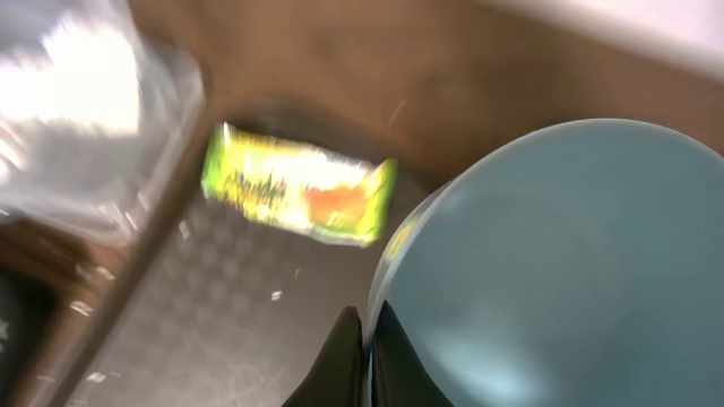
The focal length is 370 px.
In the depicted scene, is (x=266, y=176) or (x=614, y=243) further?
(x=266, y=176)

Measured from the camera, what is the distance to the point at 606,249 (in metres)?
0.136

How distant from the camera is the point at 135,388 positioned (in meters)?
0.239

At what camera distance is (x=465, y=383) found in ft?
0.432

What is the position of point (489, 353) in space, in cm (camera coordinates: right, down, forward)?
(4.8, 5.5, 13.4)

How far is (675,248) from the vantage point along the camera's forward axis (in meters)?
0.128

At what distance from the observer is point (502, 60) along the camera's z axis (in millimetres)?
297

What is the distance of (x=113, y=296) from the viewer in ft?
0.812

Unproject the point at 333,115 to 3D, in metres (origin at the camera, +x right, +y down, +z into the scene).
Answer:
(-0.020, -0.066, 0.283)

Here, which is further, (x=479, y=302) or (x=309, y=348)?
(x=309, y=348)

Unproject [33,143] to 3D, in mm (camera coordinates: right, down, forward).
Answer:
(-218, -39, 244)

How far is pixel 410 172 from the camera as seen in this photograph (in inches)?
10.88

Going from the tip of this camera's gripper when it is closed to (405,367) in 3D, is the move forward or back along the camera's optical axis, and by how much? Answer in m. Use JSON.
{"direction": "back", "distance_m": 0.031}

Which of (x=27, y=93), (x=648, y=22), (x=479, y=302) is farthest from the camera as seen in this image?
(x=648, y=22)

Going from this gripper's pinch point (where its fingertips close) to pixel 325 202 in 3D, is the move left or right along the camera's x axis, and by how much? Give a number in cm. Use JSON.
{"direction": "left", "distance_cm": 2.3}

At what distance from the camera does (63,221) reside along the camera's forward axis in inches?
9.96

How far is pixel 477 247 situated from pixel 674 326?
77 millimetres

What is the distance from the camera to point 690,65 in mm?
302

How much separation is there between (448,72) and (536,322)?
0.710ft

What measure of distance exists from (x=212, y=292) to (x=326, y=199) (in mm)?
102

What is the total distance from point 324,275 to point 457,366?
0.462 feet

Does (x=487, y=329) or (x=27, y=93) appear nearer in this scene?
(x=487, y=329)

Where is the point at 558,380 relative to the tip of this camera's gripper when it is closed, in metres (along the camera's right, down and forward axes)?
(0.075, 0.032, 0.042)

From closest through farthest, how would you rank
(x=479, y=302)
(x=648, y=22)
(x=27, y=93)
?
1. (x=479, y=302)
2. (x=27, y=93)
3. (x=648, y=22)

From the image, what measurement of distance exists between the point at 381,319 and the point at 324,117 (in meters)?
0.224

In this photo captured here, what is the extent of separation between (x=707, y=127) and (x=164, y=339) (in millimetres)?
442

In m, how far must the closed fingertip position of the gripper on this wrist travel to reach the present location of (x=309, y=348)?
0.171
